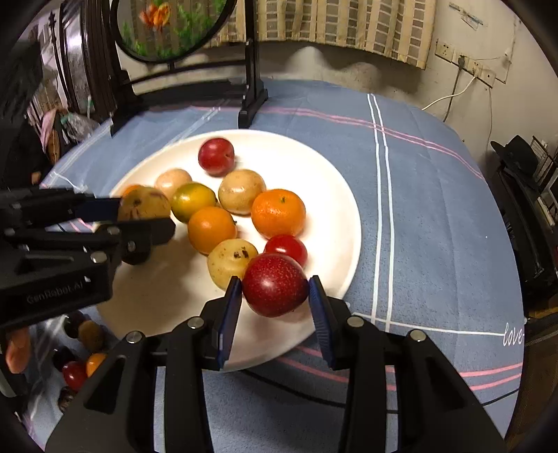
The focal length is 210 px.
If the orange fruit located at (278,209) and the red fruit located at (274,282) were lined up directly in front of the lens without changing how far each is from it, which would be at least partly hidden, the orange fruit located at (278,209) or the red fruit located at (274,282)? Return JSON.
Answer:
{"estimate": "the orange fruit"}
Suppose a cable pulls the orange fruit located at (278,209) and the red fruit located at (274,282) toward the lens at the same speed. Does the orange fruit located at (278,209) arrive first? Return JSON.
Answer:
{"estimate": "no"}
